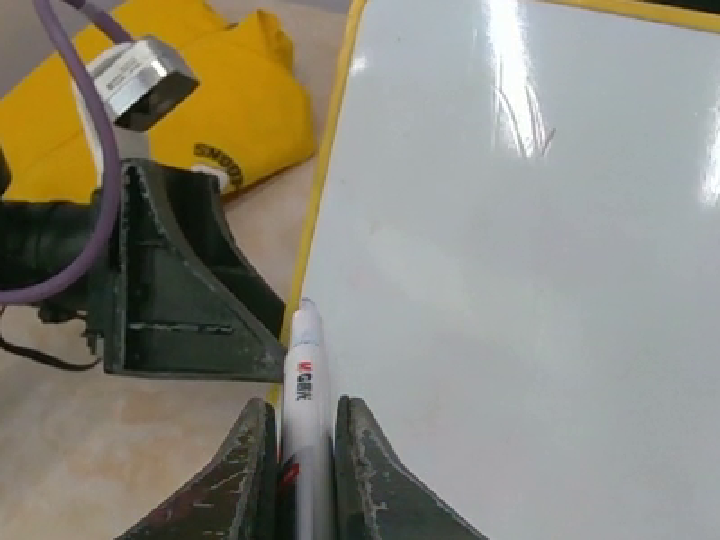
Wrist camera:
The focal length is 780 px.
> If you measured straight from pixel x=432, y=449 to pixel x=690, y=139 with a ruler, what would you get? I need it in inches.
Roughly 6.7in in a straight line.
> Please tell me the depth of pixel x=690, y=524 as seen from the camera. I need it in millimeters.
It's 313mm away.
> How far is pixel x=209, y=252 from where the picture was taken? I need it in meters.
Depth: 0.417m.
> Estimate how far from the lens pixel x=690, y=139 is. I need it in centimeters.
It's roughly 29.6cm from the lens.
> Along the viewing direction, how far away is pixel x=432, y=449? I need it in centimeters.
Looks like 35.9cm.
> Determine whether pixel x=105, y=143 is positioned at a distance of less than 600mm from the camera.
Yes
